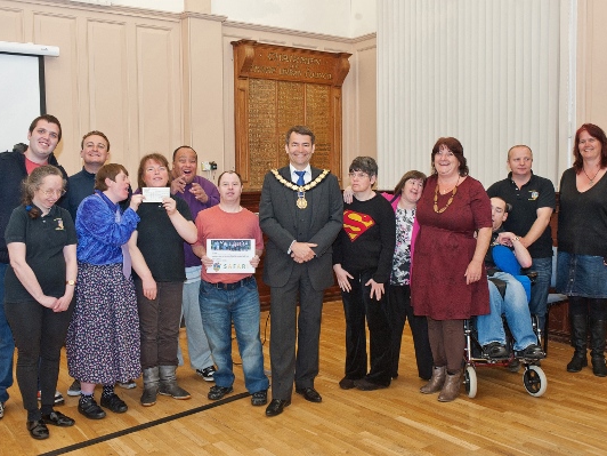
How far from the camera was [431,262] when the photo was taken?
3839 mm

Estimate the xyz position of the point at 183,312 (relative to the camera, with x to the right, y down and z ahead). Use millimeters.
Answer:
(-825, 579, 4604)

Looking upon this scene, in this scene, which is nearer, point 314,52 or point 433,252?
point 433,252

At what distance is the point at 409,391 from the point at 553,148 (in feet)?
9.19

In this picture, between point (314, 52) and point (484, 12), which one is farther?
point (314, 52)

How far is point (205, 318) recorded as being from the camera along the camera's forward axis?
3.85 m

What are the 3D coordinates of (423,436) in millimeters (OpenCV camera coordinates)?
(599, 1035, 3361)

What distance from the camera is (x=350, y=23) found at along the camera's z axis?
8758mm

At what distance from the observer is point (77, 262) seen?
3.51 m

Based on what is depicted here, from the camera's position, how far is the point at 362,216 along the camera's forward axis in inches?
154

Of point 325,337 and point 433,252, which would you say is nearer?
point 433,252

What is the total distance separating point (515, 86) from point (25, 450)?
4.91m

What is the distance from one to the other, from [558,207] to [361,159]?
6.48ft

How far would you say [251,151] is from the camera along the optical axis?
317 inches

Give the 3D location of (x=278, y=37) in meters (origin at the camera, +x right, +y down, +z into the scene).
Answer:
(-0.30, -2.32, 8.20)

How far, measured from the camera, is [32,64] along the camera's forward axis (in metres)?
6.52

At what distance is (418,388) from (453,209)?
3.82ft

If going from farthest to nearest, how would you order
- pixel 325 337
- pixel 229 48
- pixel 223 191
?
pixel 229 48
pixel 325 337
pixel 223 191

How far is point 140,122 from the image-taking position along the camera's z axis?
285 inches

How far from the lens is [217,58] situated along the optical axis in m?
7.58

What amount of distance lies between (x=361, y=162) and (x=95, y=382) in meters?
1.90

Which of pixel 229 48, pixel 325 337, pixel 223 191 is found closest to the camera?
pixel 223 191

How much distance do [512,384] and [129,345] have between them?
2.36 metres
